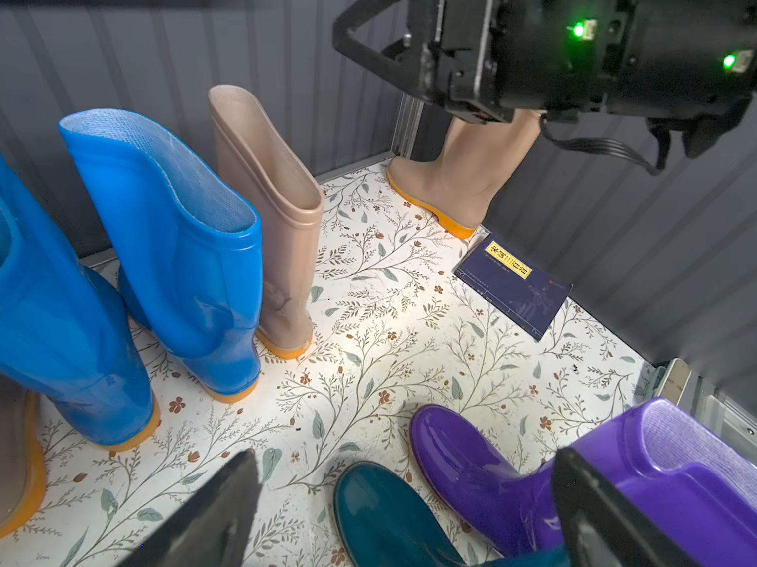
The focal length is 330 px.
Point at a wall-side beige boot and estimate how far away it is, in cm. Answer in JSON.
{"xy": [259, 165], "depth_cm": 25.6}
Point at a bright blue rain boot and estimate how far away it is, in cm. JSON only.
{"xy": [182, 227], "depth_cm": 21.7}
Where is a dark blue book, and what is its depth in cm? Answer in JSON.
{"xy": [514, 285], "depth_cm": 61.9}
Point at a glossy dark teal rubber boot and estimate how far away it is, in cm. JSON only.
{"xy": [394, 538], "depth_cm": 30.7}
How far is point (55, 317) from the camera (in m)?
0.196
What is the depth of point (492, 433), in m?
0.452
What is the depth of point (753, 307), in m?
0.516
